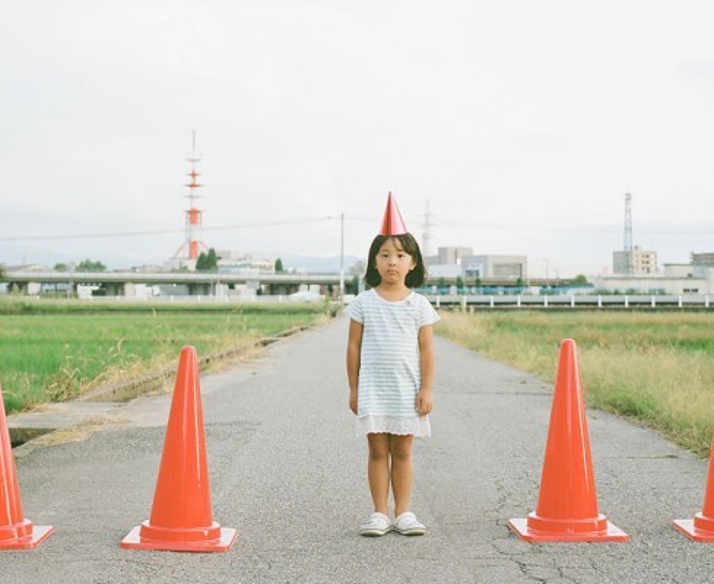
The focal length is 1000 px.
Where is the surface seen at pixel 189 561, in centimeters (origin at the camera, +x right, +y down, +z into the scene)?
(-78, 125, 469)

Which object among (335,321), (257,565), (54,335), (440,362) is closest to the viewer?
(257,565)

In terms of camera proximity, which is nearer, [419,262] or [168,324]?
[419,262]

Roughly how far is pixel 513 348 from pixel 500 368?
4214 mm

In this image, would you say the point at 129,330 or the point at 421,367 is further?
the point at 129,330

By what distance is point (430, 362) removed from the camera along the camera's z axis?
16.9 ft

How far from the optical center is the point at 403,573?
175 inches

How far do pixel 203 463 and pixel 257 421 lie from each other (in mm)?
5227

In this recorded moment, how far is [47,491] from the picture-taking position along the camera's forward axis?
255 inches

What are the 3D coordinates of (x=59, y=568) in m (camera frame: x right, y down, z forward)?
(-1.34, 1.24, 4.54)

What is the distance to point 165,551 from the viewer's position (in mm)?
4875

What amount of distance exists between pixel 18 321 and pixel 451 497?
35.7m

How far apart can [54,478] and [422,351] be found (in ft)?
10.4

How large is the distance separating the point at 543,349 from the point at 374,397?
18.1m

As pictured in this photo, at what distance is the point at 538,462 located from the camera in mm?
7697

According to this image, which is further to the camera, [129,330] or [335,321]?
[335,321]

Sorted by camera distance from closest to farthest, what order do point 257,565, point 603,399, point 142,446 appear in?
point 257,565 < point 142,446 < point 603,399

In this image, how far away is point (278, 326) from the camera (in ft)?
126

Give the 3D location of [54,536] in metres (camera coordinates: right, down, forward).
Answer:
(-1.55, 1.26, 5.19)

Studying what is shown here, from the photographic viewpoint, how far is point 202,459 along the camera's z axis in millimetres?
5075

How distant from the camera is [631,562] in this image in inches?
182

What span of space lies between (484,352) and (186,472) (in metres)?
19.3

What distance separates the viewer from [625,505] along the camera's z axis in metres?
6.00
